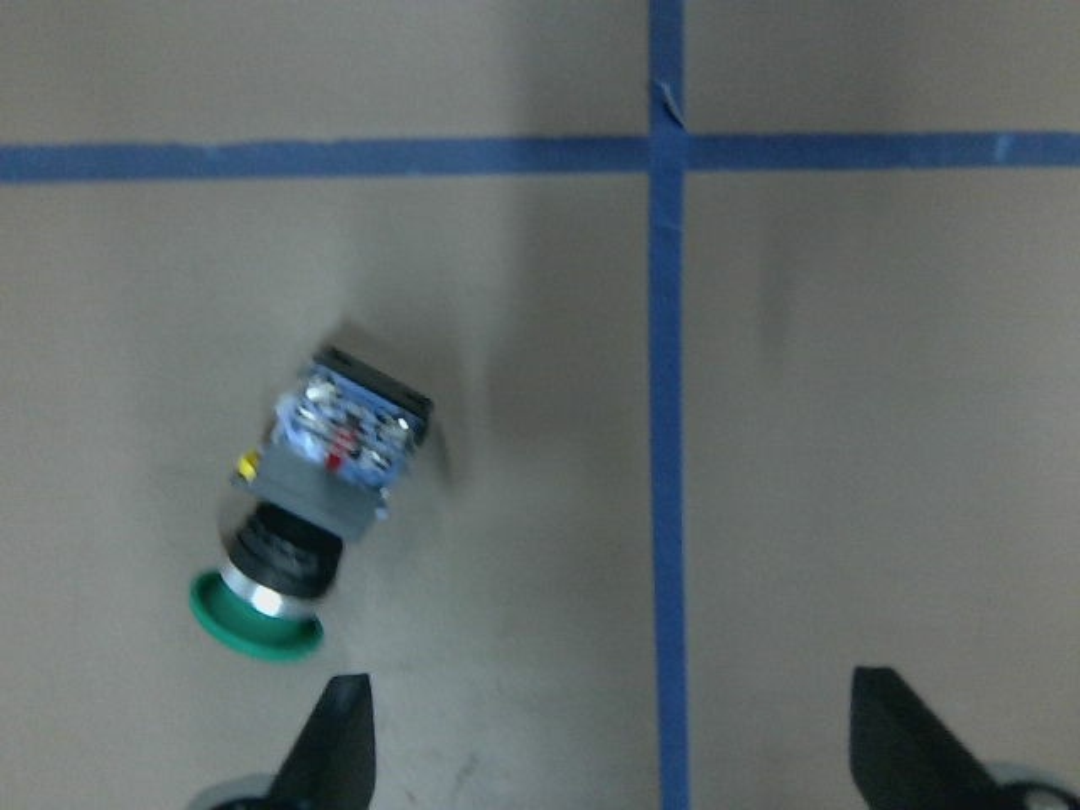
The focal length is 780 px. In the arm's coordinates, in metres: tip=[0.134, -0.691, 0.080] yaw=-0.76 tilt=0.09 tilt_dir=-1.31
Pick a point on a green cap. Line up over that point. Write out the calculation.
Green cap: at (226, 616)
Going straight down, the gripper lands at: (567, 553)
Offset right in the picture ~ -0.094 m
Offset up in the picture ~ -0.004 m
Picture right, in the arm's axes = (cos(yaw), sin(yaw)) = (cos(-0.76), sin(-0.76)) = (0.725, -0.689)
Picture up, in the arm's axes = (-sin(yaw), cos(yaw)) = (0.689, 0.725)
Move = offset right * picture right + offset up * picture up = -0.094 * (0.725, -0.689) + (-0.004) * (0.689, 0.725) = (-0.071, 0.062) m
Target = tip + move = (0.134, -0.691) + (-0.071, 0.062) = (0.063, -0.629) m
Distance to move = sqrt((-0.071)**2 + 0.062**2) = 0.094 m
Lined up already (within 0.02 m)? 0.094 >= 0.02, so no
